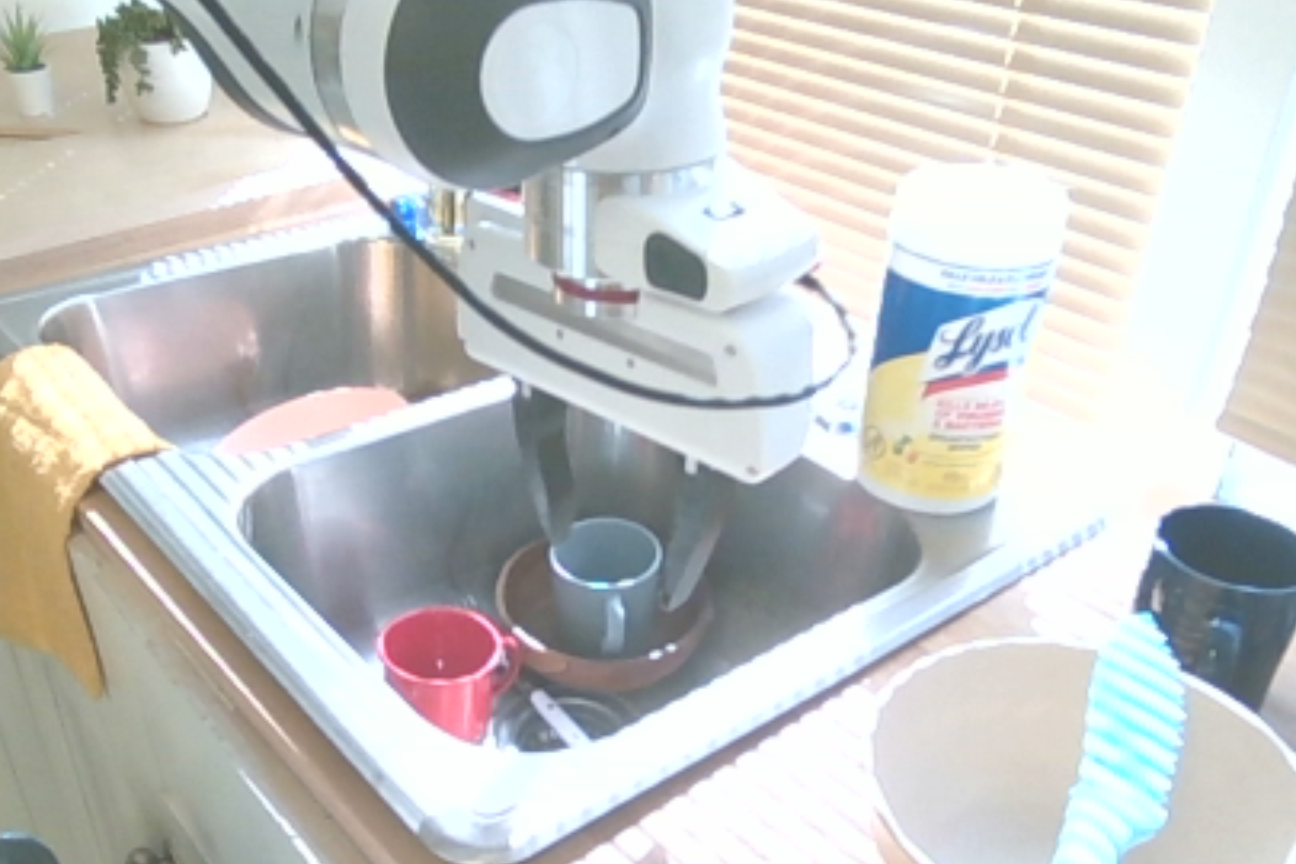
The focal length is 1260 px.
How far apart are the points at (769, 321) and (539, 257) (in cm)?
12.7
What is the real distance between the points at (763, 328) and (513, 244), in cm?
14.3
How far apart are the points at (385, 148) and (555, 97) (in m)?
0.064
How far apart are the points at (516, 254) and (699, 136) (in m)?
0.116
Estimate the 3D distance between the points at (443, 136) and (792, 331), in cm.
16.6
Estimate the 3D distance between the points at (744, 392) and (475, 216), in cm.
16.6
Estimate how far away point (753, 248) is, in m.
0.488
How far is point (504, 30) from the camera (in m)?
0.410
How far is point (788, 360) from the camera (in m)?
0.514
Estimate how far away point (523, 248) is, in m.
0.580
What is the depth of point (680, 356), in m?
0.543
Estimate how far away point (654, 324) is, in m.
0.548
